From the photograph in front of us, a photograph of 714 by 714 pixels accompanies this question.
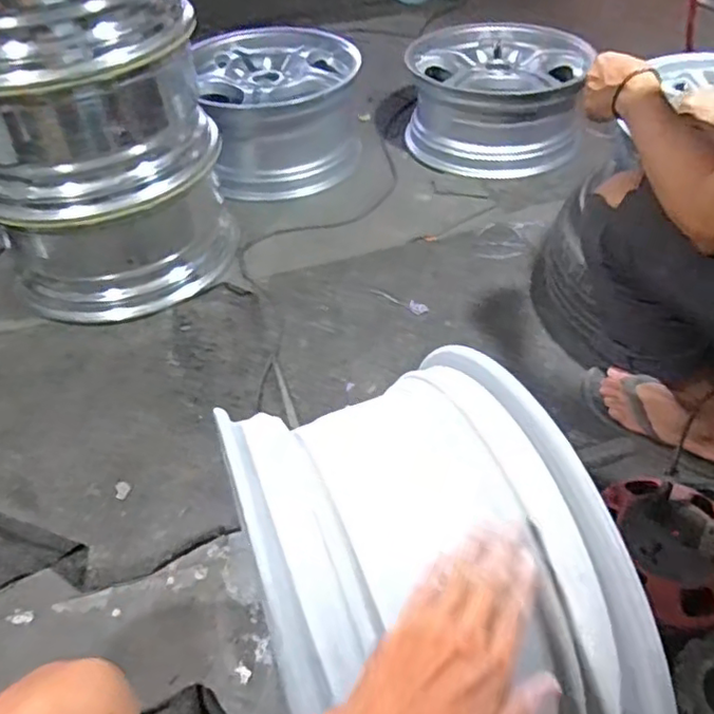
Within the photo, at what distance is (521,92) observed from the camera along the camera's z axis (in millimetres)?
1350

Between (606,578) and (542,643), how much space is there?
0.061 metres

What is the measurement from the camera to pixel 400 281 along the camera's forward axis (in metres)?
1.211

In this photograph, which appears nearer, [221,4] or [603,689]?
[603,689]

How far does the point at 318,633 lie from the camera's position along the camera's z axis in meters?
0.390

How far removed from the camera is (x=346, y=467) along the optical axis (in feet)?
1.763

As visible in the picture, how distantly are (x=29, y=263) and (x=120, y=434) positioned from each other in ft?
1.367

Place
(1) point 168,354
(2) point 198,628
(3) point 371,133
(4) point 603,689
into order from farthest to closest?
(3) point 371,133 > (1) point 168,354 > (2) point 198,628 > (4) point 603,689

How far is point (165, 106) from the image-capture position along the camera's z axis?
1016 mm

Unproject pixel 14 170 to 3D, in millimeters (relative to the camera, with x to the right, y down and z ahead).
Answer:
(-529, -288, 1018)

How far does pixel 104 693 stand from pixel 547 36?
1553 mm

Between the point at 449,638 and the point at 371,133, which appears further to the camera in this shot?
the point at 371,133

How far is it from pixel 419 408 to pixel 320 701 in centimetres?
24.2

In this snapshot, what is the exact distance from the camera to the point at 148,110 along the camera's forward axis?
1.004 m

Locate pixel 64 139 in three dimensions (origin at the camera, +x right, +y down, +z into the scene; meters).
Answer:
(-0.448, -0.333, 1.012)

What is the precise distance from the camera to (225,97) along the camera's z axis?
4.664 feet

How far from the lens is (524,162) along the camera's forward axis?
1.412m

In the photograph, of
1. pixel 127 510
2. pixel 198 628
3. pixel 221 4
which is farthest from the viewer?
pixel 221 4

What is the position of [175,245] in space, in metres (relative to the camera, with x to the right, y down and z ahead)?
(-0.327, -0.201, 1.193)

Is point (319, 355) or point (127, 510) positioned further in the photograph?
point (319, 355)

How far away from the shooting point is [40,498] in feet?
3.064

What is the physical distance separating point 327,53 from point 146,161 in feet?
1.937

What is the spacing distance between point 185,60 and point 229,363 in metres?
0.486
